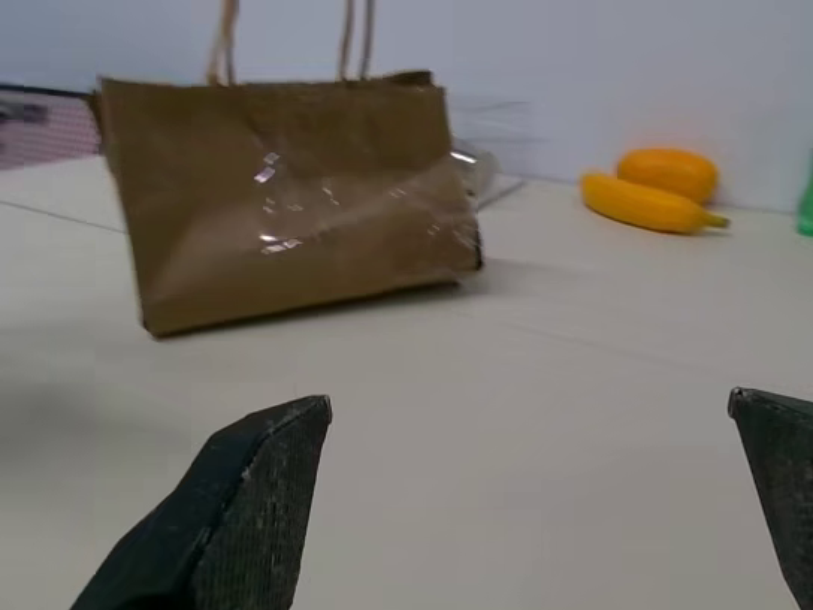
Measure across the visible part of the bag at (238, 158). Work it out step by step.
Actual size ≈ 20.1 cm
Endpoints: (116, 181), (445, 121)
Apparent size = sqrt((445 - 116)^2 + (181 - 121)^2) = 334 px
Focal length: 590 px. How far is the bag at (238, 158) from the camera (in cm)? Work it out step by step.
Distance = focal length * actual size / apparent size = 590 * 20.1 / 334 = 35.5 cm
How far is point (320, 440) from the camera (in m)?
0.100
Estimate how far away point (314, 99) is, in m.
0.355
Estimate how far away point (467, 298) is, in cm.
40.8
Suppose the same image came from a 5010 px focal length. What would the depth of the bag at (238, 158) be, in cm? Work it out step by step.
Distance = focal length * actual size / apparent size = 5010 * 20.1 / 334 = 301.5 cm
